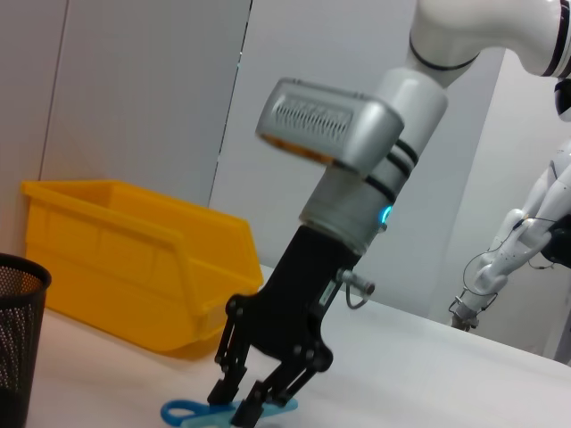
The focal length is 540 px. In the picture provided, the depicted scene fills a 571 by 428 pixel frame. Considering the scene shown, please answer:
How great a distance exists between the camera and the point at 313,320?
382 mm

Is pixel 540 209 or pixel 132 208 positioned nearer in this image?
pixel 132 208

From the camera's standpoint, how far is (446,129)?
0.82 metres

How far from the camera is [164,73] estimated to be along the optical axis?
70.9 centimetres

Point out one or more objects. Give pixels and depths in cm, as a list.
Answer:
- yellow plastic bin (135, 259): 49.2 cm

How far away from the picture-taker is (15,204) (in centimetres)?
53.0

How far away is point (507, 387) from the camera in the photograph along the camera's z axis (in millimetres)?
624

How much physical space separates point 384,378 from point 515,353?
0.892 feet

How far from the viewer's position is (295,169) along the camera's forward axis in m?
0.89

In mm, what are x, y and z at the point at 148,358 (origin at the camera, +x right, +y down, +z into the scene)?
(-119, 128, 495)

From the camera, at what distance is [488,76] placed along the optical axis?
2.612ft

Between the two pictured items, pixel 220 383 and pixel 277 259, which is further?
pixel 277 259

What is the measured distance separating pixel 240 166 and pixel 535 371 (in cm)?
53.3

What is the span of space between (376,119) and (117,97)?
1.275 feet

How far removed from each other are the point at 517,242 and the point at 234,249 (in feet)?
4.85

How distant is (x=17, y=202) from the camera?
20.94 inches

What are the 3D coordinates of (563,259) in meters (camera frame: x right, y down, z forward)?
(0.966, 0.148, 1.871)

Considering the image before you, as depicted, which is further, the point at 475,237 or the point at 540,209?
the point at 475,237
